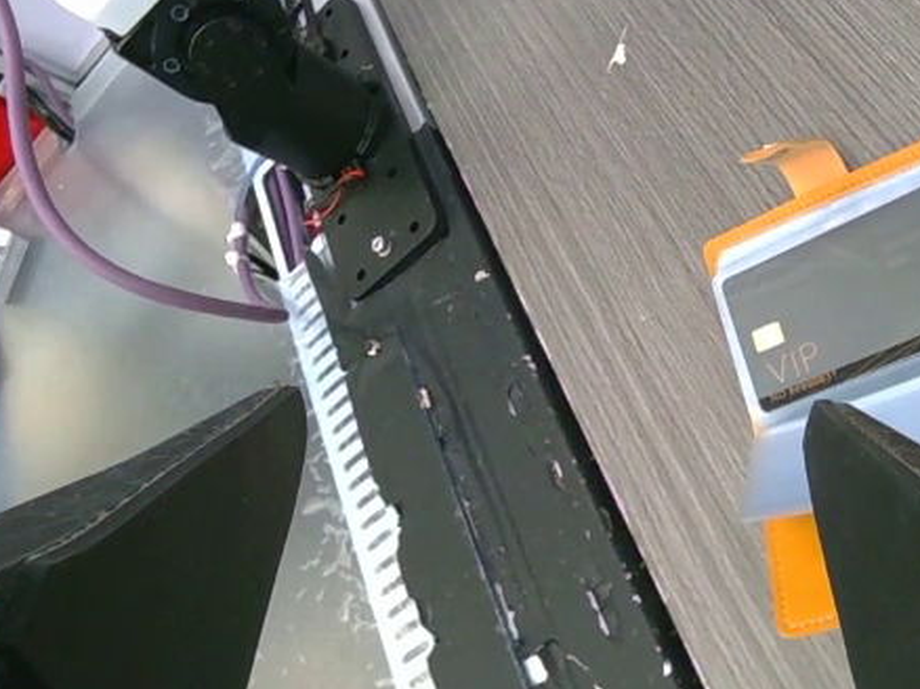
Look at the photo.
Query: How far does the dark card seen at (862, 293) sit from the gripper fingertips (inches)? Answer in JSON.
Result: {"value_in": 8}
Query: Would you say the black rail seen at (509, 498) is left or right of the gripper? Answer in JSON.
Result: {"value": "left"}
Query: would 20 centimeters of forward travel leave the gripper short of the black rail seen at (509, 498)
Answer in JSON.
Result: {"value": false}
